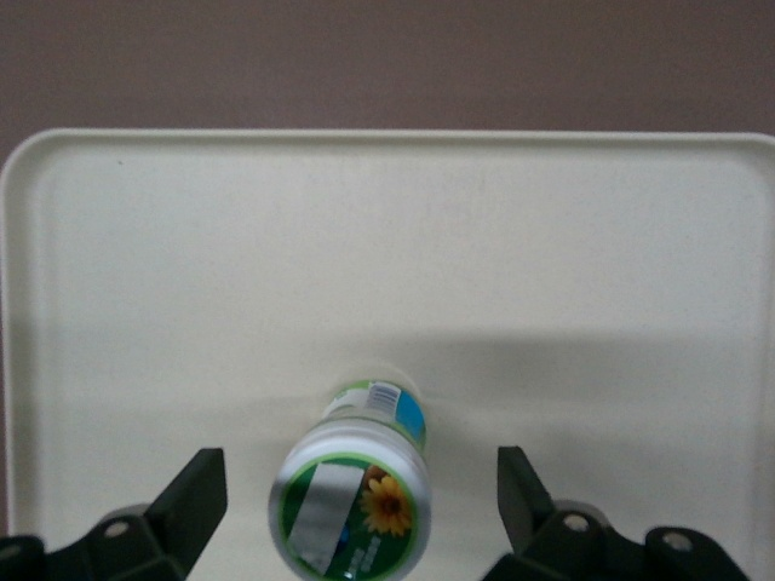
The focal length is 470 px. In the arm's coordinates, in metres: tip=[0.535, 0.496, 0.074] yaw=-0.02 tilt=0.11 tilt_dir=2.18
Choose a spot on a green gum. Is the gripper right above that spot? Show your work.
Green gum: pixel (354, 500)
Going straight down, the gripper lands at: (364, 450)
Error right in the image ≈ -0.004 m
Error up in the image ≈ -0.016 m
Image right, in the arm's axes = (cos(yaw), sin(yaw)) = (cos(-0.02), sin(-0.02)) = (1.000, -0.020)
Image up, in the arm's axes = (-sin(yaw), cos(yaw)) = (0.020, 1.000)
Move = error right * image right + error up * image up = -0.004 * (1.000, -0.020) + (-0.016) * (0.020, 1.000) = (-0.004, -0.016) m
Goal = tip + move = (0.535, 0.496) + (-0.004, -0.016) = (0.531, 0.480) m
Distance to move = sqrt((-0.004)^2 + (-0.016)^2) = 0.016 m
Lined up (within 0.02 m)? 0.016 < 0.02, so yes
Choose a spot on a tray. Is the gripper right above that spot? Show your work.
Tray: pixel (147, 241)
Going straight down, the gripper lands at: (364, 450)
Error right in the image ≈ -0.122 m
Error up in the image ≈ 0.078 m
Image right, in the arm's axes = (cos(yaw), sin(yaw)) = (cos(-0.02), sin(-0.02)) = (1.000, -0.020)
Image up, in the arm's axes = (-sin(yaw), cos(yaw)) = (0.020, 1.000)
Move = error right * image right + error up * image up = -0.122 * (1.000, -0.020) + 0.078 * (0.020, 1.000) = (-0.120, 0.080) m
Goal = tip + move = (0.535, 0.496) + (-0.120, 0.080) = (0.415, 0.576) m
Distance to move = sqrt((-0.120)^2 + 0.080^2) = 0.144 m
Lined up (within 0.02 m)? 0.144 >= 0.02, so no
